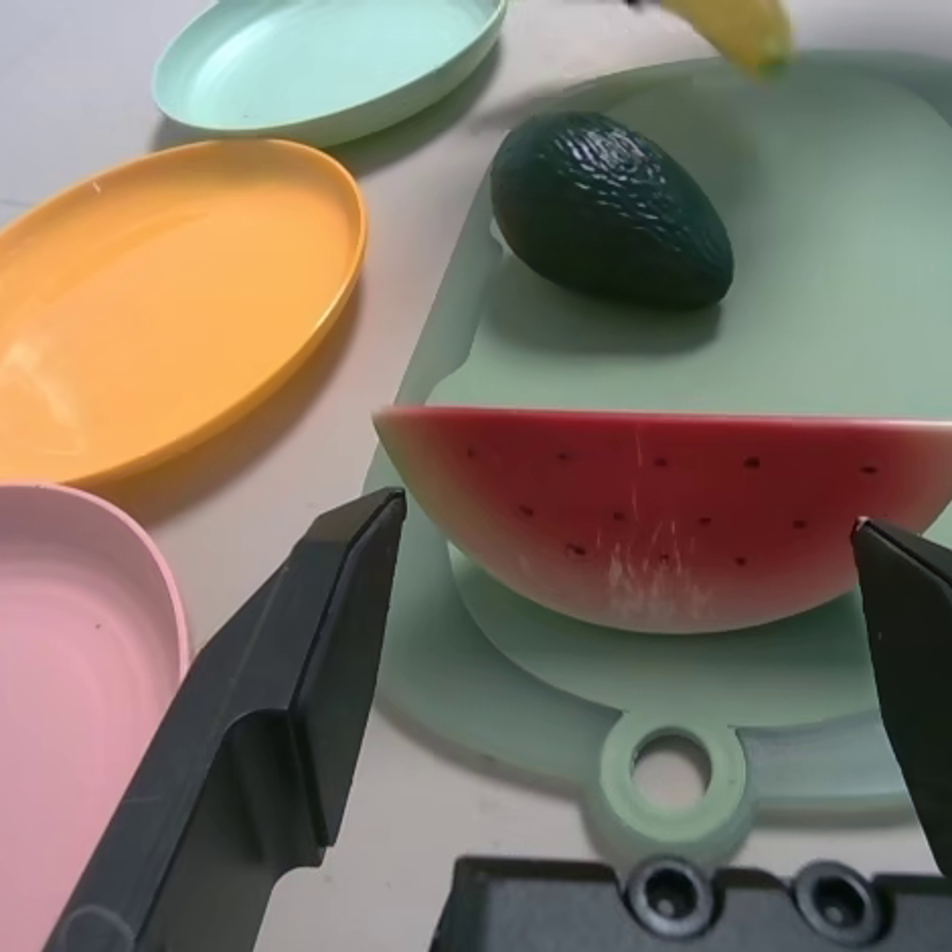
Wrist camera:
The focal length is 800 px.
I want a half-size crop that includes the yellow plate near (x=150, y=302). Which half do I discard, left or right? Right
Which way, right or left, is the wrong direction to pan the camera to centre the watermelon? Left
